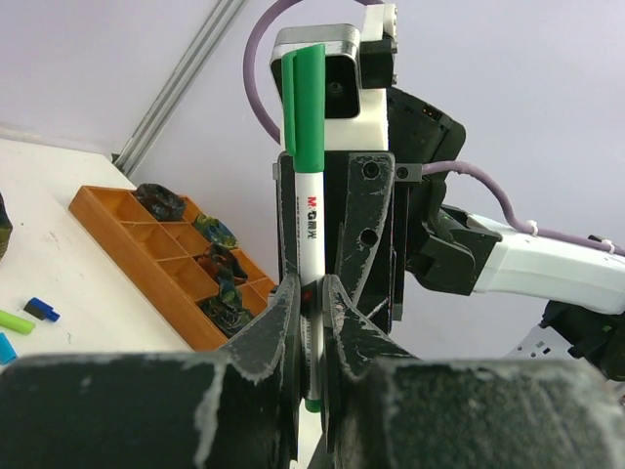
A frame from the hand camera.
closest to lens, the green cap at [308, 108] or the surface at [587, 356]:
the green cap at [308, 108]
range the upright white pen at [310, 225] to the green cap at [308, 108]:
3.9 cm
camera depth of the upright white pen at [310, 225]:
13.6 cm
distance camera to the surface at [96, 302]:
47.9 cm
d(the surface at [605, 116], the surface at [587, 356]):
46.2 cm
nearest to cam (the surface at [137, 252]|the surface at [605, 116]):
the surface at [137, 252]
